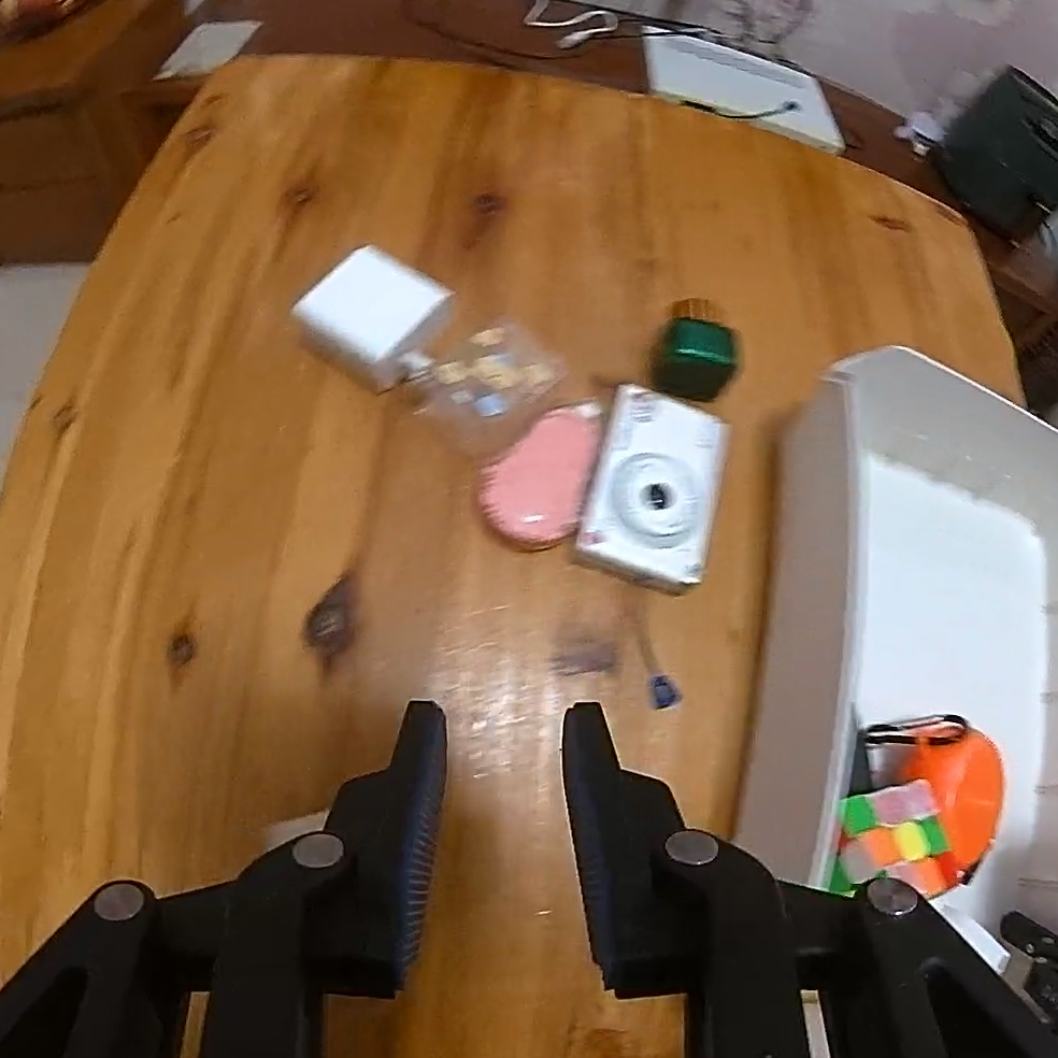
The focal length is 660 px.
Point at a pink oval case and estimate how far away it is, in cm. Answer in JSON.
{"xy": [539, 479], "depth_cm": 29.5}
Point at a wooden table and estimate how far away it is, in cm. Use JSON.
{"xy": [239, 438], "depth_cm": 30.1}
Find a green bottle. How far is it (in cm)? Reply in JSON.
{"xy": [695, 354], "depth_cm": 30.0}
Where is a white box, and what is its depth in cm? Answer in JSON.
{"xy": [370, 316], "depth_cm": 29.2}
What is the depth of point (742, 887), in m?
0.070
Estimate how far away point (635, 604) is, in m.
0.300
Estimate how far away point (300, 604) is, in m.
0.283
